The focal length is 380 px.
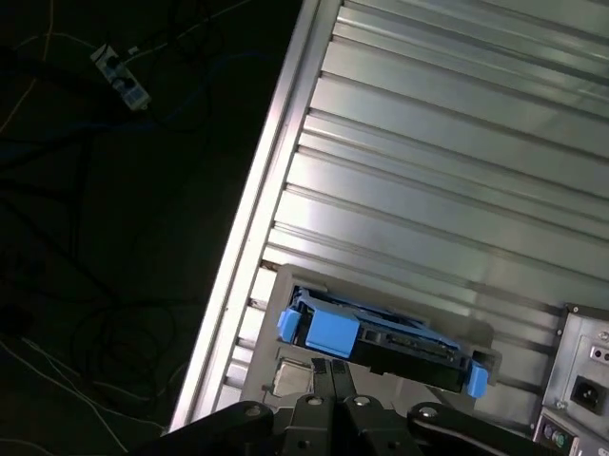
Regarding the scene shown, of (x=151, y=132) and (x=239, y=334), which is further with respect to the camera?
(x=151, y=132)

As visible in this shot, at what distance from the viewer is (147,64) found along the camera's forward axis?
4.001 feet

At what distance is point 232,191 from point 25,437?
1.031 m

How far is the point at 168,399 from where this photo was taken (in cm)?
118.7

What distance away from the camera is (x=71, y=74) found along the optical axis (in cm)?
118.5

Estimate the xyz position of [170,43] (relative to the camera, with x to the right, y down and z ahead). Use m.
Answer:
(-0.439, -0.625, 1.225)

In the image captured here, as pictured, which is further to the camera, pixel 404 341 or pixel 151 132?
pixel 151 132

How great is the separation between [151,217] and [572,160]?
3.678 feet

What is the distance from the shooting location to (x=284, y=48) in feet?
4.044

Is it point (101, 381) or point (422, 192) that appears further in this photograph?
point (101, 381)

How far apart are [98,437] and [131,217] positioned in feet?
2.346

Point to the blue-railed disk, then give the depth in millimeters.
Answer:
(404, 351), 214 millimeters

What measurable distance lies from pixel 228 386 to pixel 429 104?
346mm

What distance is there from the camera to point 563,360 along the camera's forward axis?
0.355 m

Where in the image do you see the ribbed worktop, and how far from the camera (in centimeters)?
[457, 142], 37.7 centimeters

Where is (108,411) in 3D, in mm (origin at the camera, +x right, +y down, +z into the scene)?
(-625, 573, 1191)

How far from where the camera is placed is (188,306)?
119.3 cm

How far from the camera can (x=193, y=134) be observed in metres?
1.215

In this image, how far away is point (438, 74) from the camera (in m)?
0.380
